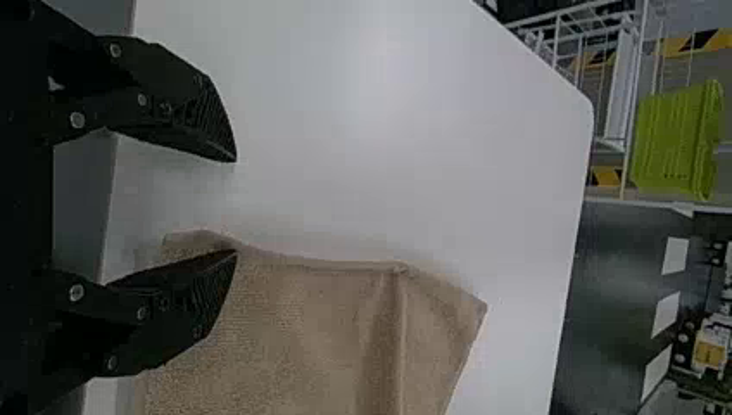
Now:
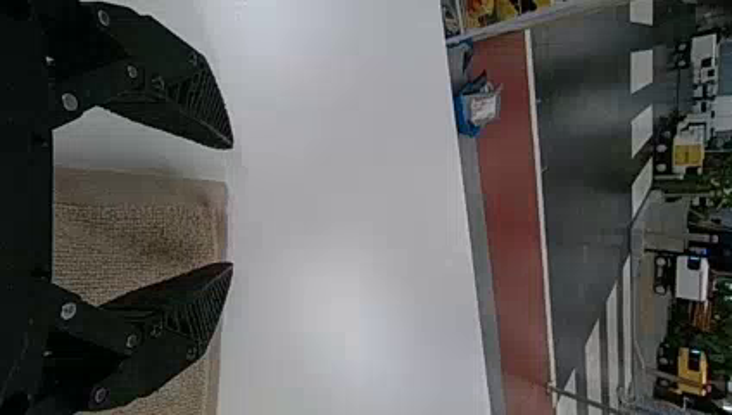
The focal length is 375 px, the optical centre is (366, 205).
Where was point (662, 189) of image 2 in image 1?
[676, 381]
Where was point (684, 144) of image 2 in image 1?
[707, 342]
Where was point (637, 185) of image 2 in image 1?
[652, 369]
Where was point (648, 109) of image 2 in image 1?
[675, 295]
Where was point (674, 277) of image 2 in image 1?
out of view
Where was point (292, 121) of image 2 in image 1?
[502, 272]
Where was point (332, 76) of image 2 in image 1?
[523, 250]
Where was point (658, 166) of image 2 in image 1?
[677, 356]
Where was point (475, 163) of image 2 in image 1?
hidden
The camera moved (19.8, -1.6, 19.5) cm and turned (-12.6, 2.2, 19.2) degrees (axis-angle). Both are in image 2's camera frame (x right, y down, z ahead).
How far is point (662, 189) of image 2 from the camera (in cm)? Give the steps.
Same point in image 1: (676, 381)
Lens distortion: small
Corrected for the turn = (676, 381) rotated by (12.6, -2.2, -19.2) degrees = (664, 188)
Parallax in x = 664 - 662 = 2 px, too small to triangulate
Estimated depth ≈ 683.4 cm
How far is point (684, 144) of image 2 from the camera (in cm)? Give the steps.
Same point in image 1: (707, 342)
Lens distortion: small
Corrected for the turn = (707, 342) rotated by (12.6, -2.2, -19.2) degrees = (686, 144)
Parallax in x = 686 - 684 = 2 px, too small to triangulate
Estimated depth ≈ 666.7 cm
